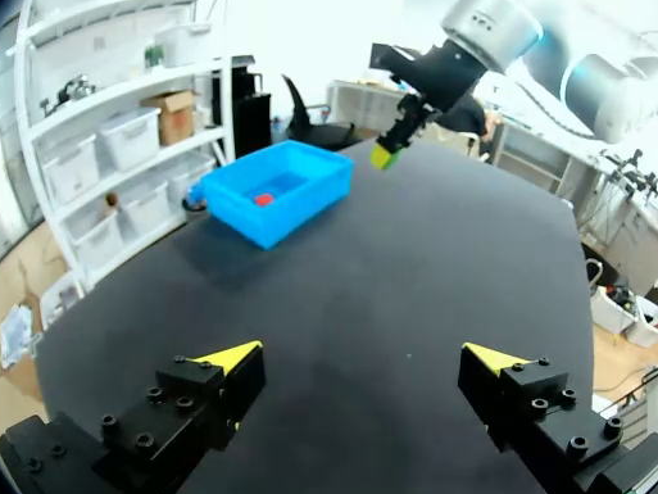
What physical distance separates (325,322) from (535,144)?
3054 millimetres

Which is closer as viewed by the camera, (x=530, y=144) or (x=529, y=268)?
(x=529, y=268)

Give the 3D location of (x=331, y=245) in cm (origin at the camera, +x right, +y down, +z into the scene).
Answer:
(0.4, -0.2, 40.4)

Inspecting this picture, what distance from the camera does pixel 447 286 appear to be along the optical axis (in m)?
0.35

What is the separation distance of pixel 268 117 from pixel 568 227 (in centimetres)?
184.5

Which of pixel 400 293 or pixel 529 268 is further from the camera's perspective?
pixel 529 268

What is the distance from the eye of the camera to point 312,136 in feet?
5.33

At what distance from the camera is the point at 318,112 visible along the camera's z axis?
7.007 feet

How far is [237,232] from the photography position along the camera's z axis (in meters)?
0.42

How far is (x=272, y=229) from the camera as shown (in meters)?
0.38

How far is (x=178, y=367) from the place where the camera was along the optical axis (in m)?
0.07

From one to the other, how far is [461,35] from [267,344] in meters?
0.39

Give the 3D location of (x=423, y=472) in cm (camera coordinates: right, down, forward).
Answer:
(7.7, 20.4, 16.9)

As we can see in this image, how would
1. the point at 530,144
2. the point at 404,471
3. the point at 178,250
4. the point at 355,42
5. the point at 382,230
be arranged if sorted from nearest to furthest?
the point at 404,471
the point at 178,250
the point at 382,230
the point at 530,144
the point at 355,42

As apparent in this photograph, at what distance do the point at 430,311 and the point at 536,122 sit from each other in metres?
3.01

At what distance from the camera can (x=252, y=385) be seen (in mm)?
94

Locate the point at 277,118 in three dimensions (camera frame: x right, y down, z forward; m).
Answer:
(-0.450, -1.058, 2.050)

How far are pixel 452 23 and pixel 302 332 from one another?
1.228 feet

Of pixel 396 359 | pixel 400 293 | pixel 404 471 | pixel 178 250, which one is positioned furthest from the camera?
pixel 178 250

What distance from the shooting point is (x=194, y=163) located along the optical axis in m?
1.50

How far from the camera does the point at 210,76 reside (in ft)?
4.75

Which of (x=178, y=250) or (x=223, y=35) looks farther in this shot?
(x=223, y=35)

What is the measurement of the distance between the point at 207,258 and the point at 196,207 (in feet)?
3.73
